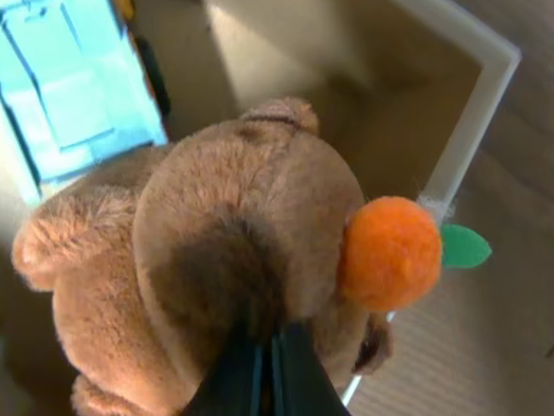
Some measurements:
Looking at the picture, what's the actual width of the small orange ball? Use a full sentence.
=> The physical width of the small orange ball comes out to 1.8 centimeters.
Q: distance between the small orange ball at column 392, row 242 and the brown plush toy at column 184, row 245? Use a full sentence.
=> A string stretched from the small orange ball at column 392, row 242 to the brown plush toy at column 184, row 245 would measure 3.9 centimeters.
